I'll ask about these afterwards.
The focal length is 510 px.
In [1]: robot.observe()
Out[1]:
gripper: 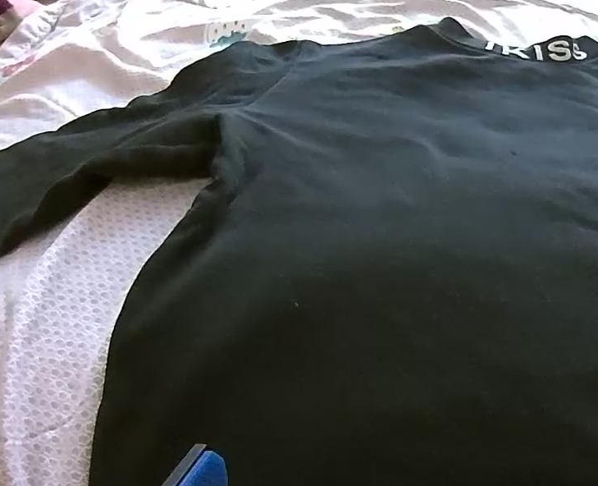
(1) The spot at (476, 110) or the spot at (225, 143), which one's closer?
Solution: The spot at (225, 143).
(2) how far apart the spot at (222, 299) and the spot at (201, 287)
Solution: About 1.0 centimeters.
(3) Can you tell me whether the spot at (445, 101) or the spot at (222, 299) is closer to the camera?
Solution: The spot at (222, 299).
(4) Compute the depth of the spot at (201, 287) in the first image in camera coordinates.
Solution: About 18.8 centimeters.
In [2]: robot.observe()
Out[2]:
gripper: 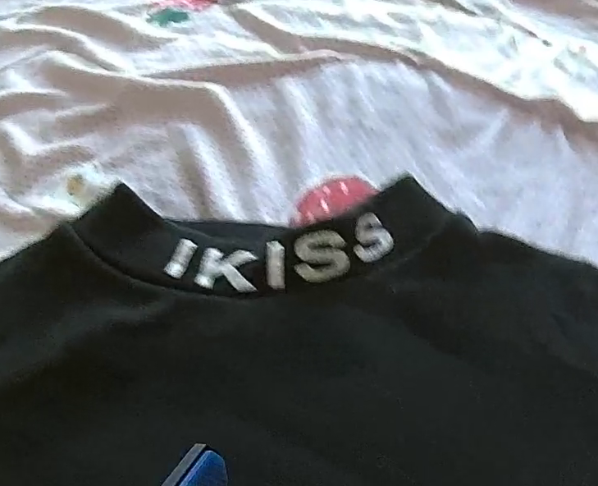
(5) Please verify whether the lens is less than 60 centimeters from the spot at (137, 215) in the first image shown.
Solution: Yes.
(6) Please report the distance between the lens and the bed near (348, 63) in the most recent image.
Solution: About 31.4 centimeters.
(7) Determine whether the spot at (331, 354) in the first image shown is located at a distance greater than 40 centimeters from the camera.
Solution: No.
